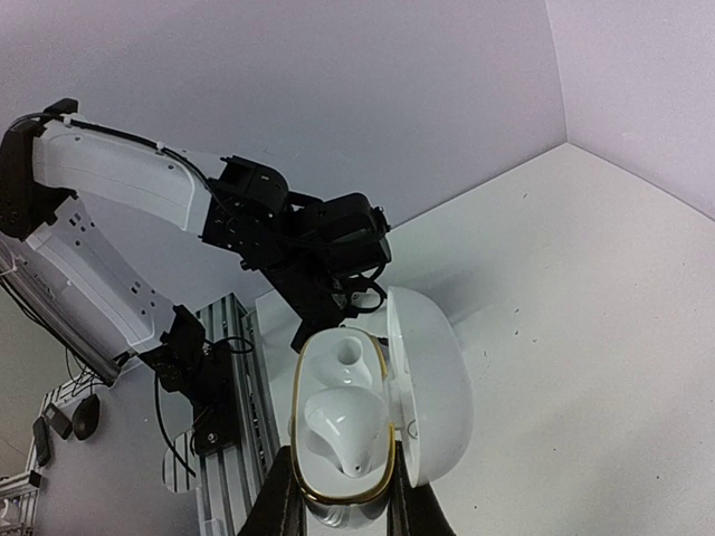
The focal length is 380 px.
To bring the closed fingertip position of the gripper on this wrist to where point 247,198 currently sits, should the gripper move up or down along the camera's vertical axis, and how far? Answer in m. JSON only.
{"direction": "up", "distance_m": 0.112}

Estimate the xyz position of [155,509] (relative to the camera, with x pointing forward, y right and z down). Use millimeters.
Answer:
(406, -264, 328)

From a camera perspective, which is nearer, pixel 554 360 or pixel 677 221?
pixel 554 360

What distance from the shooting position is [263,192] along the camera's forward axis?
33.5 centimetres

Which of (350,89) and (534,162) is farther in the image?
(534,162)

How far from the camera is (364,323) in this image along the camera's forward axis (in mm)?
422

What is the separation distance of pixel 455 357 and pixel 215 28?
1.760 feet

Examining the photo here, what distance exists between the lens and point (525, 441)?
1.096 feet

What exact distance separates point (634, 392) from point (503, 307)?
0.201 m

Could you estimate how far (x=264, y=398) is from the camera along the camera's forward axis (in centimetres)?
50.5

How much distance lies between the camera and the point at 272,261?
13.76 inches

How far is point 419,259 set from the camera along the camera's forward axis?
60.0cm

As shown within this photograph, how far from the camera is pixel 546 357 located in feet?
1.284

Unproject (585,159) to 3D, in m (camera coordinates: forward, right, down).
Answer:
(0.629, 0.457, -0.212)

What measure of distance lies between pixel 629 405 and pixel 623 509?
0.362 feet

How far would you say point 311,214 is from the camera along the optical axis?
13.79 inches

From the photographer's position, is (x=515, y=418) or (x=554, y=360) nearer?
(x=515, y=418)

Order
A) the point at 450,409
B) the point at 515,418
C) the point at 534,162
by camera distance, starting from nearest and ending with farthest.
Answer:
the point at 450,409 < the point at 515,418 < the point at 534,162

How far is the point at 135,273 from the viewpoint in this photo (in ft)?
1.358

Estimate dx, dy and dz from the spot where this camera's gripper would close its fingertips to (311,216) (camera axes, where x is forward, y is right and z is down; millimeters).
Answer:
(256, -35, -100)

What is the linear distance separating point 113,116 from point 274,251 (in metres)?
0.358

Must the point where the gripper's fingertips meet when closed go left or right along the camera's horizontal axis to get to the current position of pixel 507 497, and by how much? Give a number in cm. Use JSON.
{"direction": "right", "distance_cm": 15.0}

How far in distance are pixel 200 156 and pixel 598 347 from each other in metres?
0.466

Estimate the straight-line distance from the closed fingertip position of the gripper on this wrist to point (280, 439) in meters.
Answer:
0.396

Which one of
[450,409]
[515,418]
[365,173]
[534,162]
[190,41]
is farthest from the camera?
[534,162]

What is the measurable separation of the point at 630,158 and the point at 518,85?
0.247 m

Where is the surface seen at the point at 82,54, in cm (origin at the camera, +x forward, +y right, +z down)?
(38.8, -37.4, -30.0)
